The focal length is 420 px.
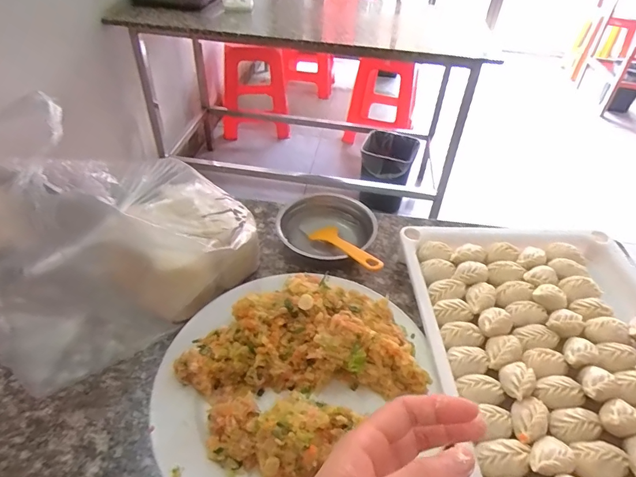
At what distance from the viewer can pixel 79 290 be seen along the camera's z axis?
0.47 metres

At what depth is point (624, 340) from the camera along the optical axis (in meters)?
0.40

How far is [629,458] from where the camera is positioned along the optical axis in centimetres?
31.6

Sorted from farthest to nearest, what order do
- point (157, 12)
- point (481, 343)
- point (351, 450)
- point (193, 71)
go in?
point (193, 71) > point (157, 12) > point (481, 343) > point (351, 450)

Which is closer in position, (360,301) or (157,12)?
(360,301)

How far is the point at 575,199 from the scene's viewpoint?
1.98 metres

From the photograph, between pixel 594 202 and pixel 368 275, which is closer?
pixel 368 275

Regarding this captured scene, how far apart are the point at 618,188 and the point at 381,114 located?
1270 mm

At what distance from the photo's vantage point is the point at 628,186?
205.2 centimetres

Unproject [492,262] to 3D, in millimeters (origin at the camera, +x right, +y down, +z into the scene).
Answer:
(203, 27, 480)

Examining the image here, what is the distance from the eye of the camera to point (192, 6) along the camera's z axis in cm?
136.4

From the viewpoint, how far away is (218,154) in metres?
2.21

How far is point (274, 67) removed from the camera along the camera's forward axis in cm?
205.9

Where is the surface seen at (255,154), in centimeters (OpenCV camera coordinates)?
(-33.4, -45.5, 223.7)

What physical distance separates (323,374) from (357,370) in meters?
0.03

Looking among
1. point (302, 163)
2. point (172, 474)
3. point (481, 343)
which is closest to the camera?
point (172, 474)

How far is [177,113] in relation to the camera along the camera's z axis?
1811 millimetres

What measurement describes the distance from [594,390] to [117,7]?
1517 millimetres

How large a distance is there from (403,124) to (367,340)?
5.923 feet

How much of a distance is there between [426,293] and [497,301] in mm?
82

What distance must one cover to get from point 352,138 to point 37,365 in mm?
1974

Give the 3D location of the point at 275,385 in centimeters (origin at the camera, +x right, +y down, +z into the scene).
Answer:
(-3.8, 13.1, 37.4)

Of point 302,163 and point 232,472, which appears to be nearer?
point 232,472
